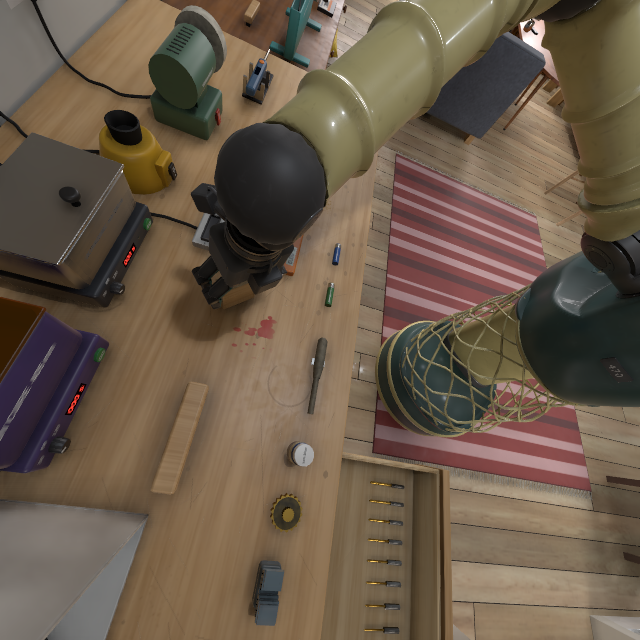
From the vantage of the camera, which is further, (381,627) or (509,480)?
(509,480)

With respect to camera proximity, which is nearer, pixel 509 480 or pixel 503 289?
pixel 509 480

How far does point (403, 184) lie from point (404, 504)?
2029 mm

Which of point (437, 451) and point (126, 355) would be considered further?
point (437, 451)

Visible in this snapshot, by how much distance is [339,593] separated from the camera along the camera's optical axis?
0.487 metres

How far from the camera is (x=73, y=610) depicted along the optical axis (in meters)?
0.306

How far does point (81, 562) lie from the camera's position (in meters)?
0.226

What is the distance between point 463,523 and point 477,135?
283.9 cm

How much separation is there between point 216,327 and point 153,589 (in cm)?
34.5

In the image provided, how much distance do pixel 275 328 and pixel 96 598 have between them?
0.396 meters

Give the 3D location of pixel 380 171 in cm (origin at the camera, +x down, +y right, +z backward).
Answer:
(-107.4, 43.7, -198.3)

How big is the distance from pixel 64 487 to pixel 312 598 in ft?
1.175

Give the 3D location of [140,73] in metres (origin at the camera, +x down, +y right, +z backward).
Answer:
(-0.543, -0.395, -0.604)

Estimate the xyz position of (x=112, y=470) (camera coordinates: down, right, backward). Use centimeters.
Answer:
(19.9, -27.4, -36.3)

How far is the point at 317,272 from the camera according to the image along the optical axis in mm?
566

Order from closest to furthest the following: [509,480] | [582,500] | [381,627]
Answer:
[381,627], [509,480], [582,500]

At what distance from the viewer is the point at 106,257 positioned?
1.325 feet

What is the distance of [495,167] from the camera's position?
8.172 ft

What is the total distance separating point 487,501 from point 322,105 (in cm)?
178.2

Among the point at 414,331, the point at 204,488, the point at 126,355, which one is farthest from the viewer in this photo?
the point at 414,331

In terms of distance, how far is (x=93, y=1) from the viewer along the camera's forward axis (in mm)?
595

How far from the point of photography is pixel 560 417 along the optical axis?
1.691 metres

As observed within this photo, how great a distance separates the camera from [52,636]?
295mm
